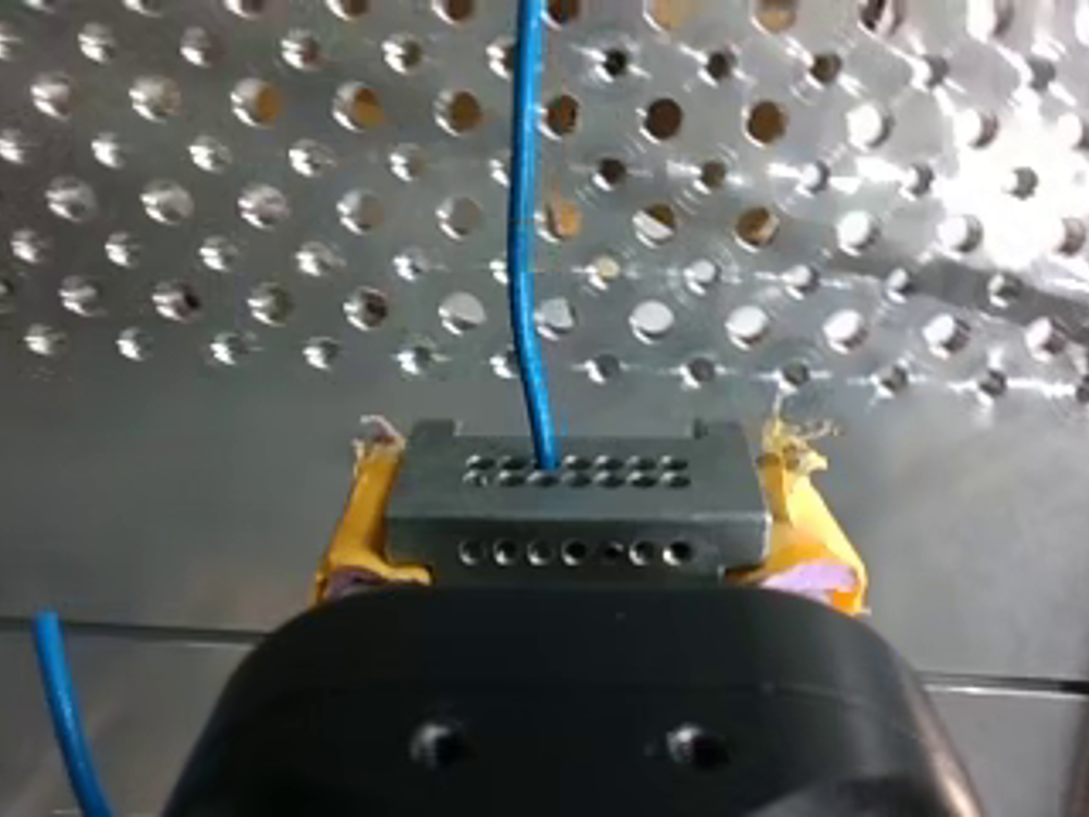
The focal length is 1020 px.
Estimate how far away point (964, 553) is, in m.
0.226
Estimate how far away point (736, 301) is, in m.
0.211
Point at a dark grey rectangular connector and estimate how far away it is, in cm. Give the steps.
Pixel: (648, 505)
Endpoints: (389, 503), (764, 503)
Size in pixels = 764 - 389 = 375 px
Real size: about 4.4 cm
Depth = focal length * real size / size in pixels = 1020 * 4.4 / 375 = 12.0 cm
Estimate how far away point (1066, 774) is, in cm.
24.1
